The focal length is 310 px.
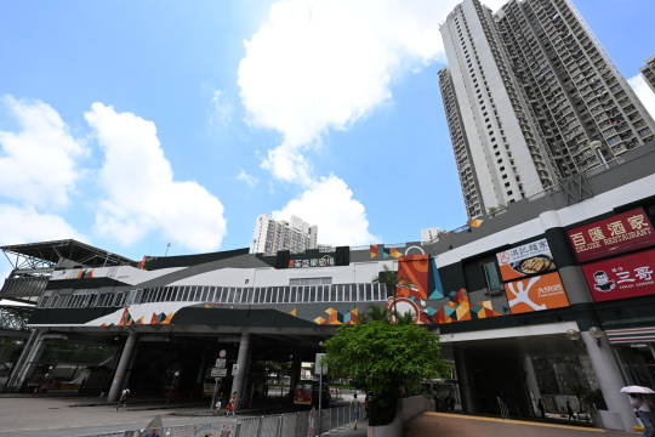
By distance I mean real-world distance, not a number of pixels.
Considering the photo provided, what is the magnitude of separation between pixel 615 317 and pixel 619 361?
2.16 metres

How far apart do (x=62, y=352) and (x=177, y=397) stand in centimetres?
2500

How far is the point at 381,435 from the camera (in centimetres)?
1464

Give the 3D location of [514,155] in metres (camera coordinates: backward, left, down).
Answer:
(-71.73, -44.07, -14.74)

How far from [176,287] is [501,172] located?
237ft

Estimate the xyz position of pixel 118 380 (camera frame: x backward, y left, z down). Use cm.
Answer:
(-3203, 2085, 1613)

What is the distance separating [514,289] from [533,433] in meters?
8.13

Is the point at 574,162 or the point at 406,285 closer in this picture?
the point at 406,285

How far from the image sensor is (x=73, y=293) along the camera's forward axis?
133 feet

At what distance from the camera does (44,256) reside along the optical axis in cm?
4791

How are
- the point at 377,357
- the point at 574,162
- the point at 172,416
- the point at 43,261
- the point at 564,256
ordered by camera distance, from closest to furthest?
the point at 377,357, the point at 564,256, the point at 172,416, the point at 43,261, the point at 574,162

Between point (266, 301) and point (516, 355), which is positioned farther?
point (266, 301)

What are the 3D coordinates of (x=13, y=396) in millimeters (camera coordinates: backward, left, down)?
(-33767, 32742, 18529)

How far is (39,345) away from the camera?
3850cm

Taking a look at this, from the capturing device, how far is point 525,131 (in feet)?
237

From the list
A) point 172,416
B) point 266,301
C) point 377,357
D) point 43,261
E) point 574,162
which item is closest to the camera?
point 377,357

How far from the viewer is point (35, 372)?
1548 inches

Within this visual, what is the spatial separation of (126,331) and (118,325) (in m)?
4.11

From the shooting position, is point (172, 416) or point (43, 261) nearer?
point (172, 416)

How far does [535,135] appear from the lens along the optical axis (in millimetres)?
73632

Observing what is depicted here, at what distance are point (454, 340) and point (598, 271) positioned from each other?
10108 millimetres

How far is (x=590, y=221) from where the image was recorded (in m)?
17.8

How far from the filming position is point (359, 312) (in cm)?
2925
